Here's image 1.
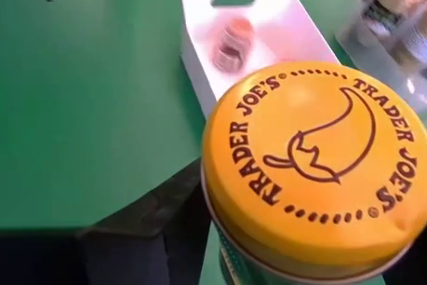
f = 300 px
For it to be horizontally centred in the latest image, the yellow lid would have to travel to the left.
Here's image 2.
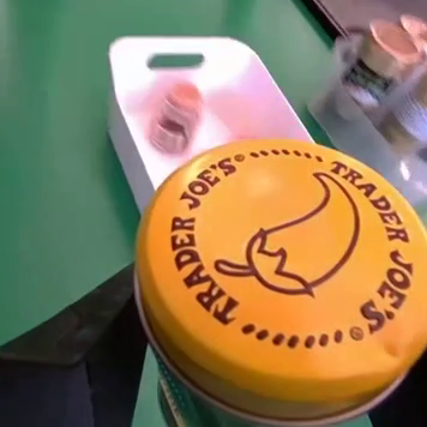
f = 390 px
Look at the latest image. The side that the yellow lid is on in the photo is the right.
